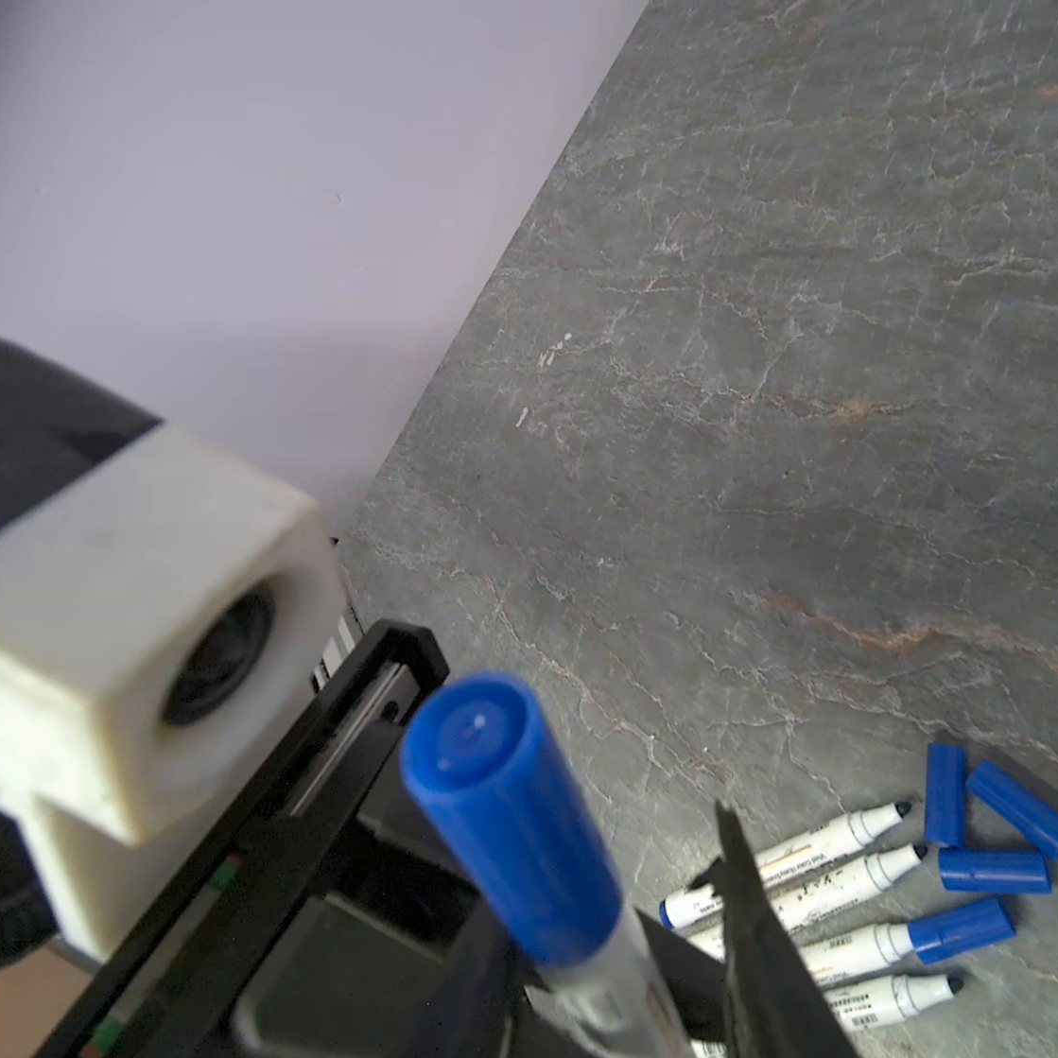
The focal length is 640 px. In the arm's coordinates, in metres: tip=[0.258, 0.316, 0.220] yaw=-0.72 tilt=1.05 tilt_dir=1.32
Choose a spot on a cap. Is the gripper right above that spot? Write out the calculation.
Cap: at (961, 927)
Spot straight below the gripper: (942, 872)
Error right in the image ≈ 0.003 m
Error up in the image ≈ -0.017 m
Image right, in the arm's axes = (cos(yaw), sin(yaw)) = (cos(-0.72), sin(-0.72)) = (0.752, -0.659)
Image up, in the arm's axes = (-sin(yaw), cos(yaw)) = (0.659, 0.752)
Move = error right × image right + error up × image up = 0.003 × (0.752, -0.659) + (-0.017) × (0.659, 0.752) = (-0.009, -0.015) m
New position = tip + move = (0.258, 0.316) + (-0.009, -0.015) = (0.249, 0.301) m
Distance to move = √((-0.009)² + (-0.015)²) = 0.017 m
Lined up (within 0.02 m)? 0.017 < 0.02, so yes
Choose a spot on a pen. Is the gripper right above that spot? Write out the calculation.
Pen: at (518, 816)
Spot straight below the gripper: (942, 872)
Error right in the image ≈ 0.020 m (measured parallel to the ground, though from here the point appears left of the landing spot)
Error up in the image ≈ 0.010 m
Image right, in the arm's axes = (cos(yaw), sin(yaw)) = (cos(-0.72), sin(-0.72)) = (0.752, -0.659)
Image up, in the arm's axes = (-sin(yaw), cos(yaw)) = (0.659, 0.752)
Move = error right × image right + error up × image up = 0.020 × (0.752, -0.659) + 0.010 × (0.659, 0.752) = (0.022, -0.006) m
New position = tip + move = (0.258, 0.316) + (0.022, -0.006) = (0.280, 0.310) m
Distance to move = √(0.022² + (-0.006)²) = 0.023 m
Lined up (within 0.02 m)? 0.023 ≥ 0.02, so no
